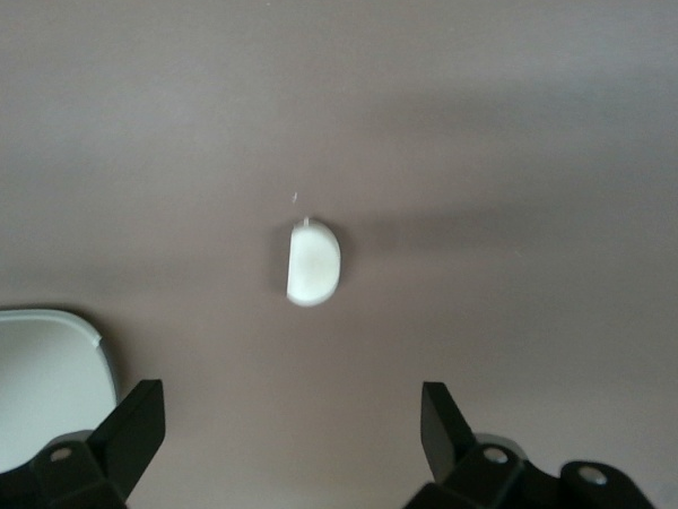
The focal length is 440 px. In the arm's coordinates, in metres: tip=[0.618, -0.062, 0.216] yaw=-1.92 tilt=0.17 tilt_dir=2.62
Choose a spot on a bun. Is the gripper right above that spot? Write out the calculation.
Bun: pixel (313, 264)
Where the gripper would land: (313, 261)
Error right in the image ≈ 0.001 m
Error up in the image ≈ -0.002 m
Image right, in the arm's axes = (cos(yaw), sin(yaw)) = (cos(-1.92), sin(-1.92)) = (-0.342, -0.940)
Image up, in the arm's axes = (-sin(yaw), cos(yaw)) = (0.940, -0.342)
Move = error right · image right + error up · image up = 0.001 · (-0.342, -0.940) + (-0.002) · (0.940, -0.342) = (-0.002, 0.000) m
Goal = tip + move = (0.618, -0.062) + (-0.002, 0.000) = (0.616, -0.062) m
Distance to move = √((-0.002)² + 0.000²) = 0.002 m
Lined up (within 0.02 m)? 0.002 < 0.02, so yes
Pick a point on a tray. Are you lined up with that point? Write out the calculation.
Tray: pixel (23, 379)
Where the gripper would land: (313, 261)
Error right in the image ≈ -0.244 m
Error up in the image ≈ -0.094 m
Image right, in the arm's axes = (cos(yaw), sin(yaw)) = (cos(-1.92), sin(-1.92)) = (-0.342, -0.940)
Image up, in the arm's axes = (-sin(yaw), cos(yaw)) = (0.940, -0.342)
Move = error right · image right + error up · image up = -0.244 · (-0.342, -0.940) + (-0.094) · (0.940, -0.342) = (-0.005, 0.262) m
Goal = tip + move = (0.618, -0.062) + (-0.005, 0.262) = (0.613, 0.200) m
Distance to move = √((-0.005)² + 0.262²) = 0.262 m
Lined up (within 0.02 m)? 0.262 ≥ 0.02, so no
